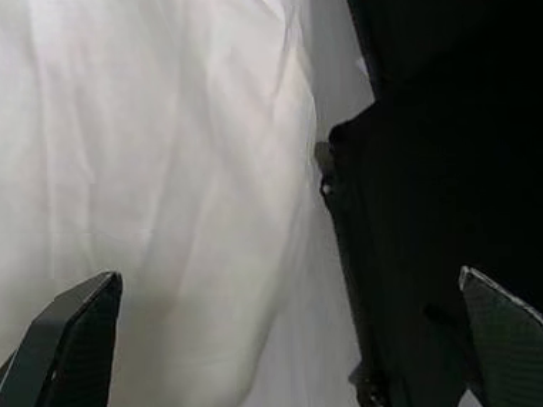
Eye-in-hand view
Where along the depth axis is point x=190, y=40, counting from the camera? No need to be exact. 9in
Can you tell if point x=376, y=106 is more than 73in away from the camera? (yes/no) no
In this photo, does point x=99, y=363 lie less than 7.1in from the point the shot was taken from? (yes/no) yes
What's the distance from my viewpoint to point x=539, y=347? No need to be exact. 3in
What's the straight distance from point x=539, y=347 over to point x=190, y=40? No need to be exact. 7in
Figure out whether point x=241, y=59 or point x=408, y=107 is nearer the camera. point x=241, y=59
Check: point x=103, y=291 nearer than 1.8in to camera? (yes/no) no
